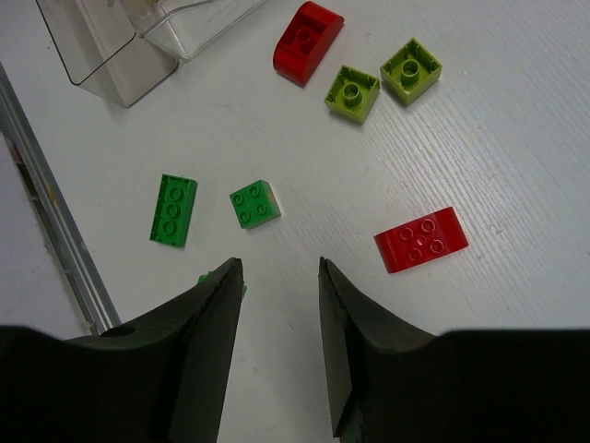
Q1. Suppose the image is mirrored top-to-bottom; is the green brick at pixel (412,69) then positioned higher in it than the binned red lego at pixel (435,235)?
A1. no

Q2. Reading the photo as a north-up map, which of the green brick at pixel (412,69) or the binned red lego at pixel (435,235) would you reach first when walking in from its southern edge?
A2. the binned red lego

Q3. Of the right or left border of the picture, which does the binned red lego at pixel (435,235) sit nearer to?
A3. right

